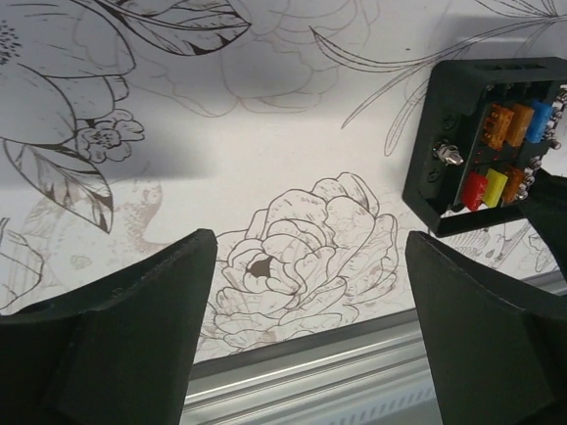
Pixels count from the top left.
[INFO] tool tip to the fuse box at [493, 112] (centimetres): 11
